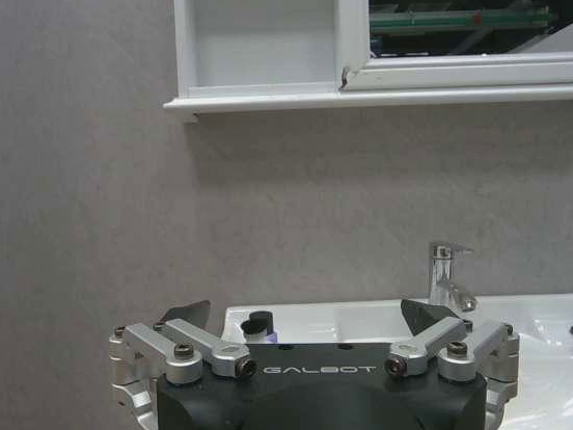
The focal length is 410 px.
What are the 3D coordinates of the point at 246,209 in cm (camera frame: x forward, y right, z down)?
(79.5, -7.8, -1.1)

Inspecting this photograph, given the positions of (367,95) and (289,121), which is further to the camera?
(289,121)

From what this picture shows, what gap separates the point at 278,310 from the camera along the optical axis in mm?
785

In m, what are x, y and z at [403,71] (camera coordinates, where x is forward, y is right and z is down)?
(0.667, 0.191, -0.236)

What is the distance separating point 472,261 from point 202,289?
1.755 ft

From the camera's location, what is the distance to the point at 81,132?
0.789 metres

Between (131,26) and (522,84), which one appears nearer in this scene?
(522,84)

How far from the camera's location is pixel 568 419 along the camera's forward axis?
64.0cm

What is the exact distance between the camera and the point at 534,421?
658 mm

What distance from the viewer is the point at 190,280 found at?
0.806 metres

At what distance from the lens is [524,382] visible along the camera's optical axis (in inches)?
26.58

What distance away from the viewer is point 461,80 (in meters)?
0.672

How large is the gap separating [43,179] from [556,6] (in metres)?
0.989

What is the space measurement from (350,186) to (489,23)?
1.204ft

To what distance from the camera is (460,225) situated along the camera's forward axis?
0.797 meters

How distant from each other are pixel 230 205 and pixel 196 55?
0.289 metres

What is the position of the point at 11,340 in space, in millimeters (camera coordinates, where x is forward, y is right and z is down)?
(817, -556, 253)

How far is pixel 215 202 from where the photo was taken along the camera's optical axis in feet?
2.608

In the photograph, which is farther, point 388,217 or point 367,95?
point 388,217

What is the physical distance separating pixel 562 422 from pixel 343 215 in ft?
1.597

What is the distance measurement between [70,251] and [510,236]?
34.25 inches
